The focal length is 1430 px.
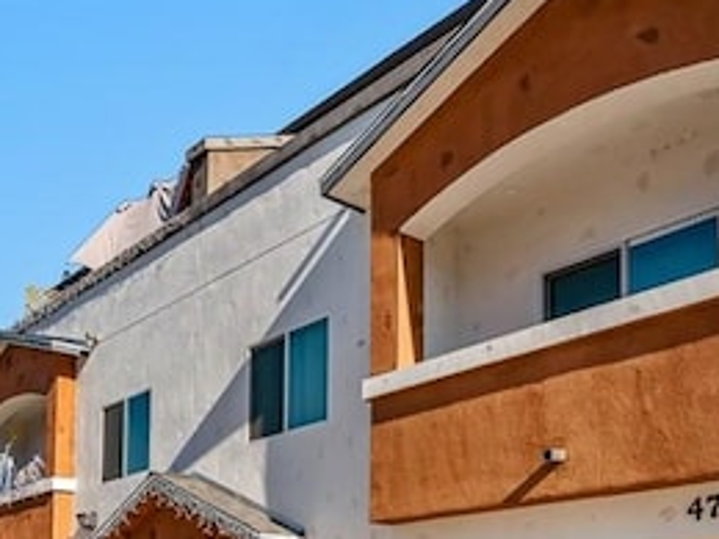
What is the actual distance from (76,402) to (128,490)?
116 inches

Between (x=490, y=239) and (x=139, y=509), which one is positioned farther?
(x=139, y=509)

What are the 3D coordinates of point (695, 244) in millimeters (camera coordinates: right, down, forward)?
(3057, -226, 13053)

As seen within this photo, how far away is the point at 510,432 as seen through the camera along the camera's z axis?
42.8 ft

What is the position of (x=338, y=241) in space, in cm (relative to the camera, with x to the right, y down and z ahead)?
(-25, -33, 1728)

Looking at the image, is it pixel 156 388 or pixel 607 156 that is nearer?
pixel 607 156

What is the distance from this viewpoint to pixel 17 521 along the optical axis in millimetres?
24807

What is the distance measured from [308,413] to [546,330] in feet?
17.1

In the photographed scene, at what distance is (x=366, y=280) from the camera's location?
16.5 metres

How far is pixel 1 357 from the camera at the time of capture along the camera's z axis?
87.7 ft

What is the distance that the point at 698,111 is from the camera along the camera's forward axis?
13.1m

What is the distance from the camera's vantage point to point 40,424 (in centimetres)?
2735

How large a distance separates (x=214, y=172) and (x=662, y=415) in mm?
12471

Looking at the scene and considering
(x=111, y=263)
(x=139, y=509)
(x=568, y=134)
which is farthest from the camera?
(x=111, y=263)

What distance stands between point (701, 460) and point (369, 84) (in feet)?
27.0

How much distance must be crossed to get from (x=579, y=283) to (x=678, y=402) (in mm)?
3186

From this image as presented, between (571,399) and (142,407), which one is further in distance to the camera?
(142,407)

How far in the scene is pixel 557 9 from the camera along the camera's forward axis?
43.0ft

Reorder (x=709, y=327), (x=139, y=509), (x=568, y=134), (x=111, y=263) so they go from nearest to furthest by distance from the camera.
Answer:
(x=709, y=327), (x=568, y=134), (x=139, y=509), (x=111, y=263)

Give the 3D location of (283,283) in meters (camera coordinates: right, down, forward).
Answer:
(-0.98, 0.18, 18.36)

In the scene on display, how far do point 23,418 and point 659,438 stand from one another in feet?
61.1

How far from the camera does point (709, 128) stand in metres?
13.1

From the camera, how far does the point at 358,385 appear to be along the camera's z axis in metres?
16.2
